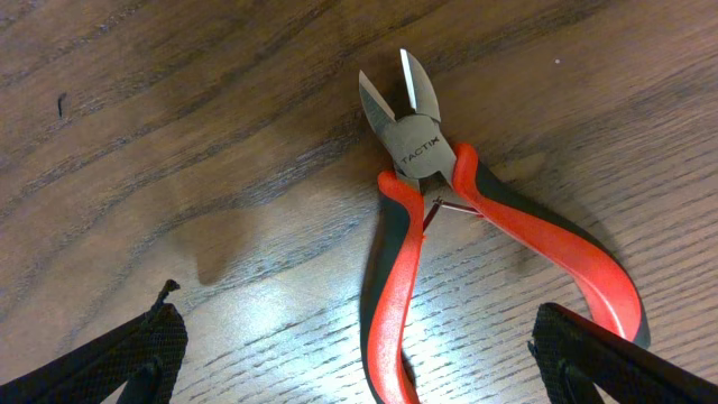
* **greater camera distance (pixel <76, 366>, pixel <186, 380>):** pixel <186, 380>
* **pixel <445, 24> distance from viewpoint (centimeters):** 8.6
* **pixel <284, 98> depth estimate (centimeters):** 9.1
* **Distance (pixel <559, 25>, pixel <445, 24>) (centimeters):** 2.7
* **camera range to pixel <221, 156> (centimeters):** 9.6
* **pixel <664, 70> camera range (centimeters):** 8.9
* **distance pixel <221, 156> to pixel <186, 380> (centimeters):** 7.8
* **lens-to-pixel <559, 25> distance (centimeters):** 8.6
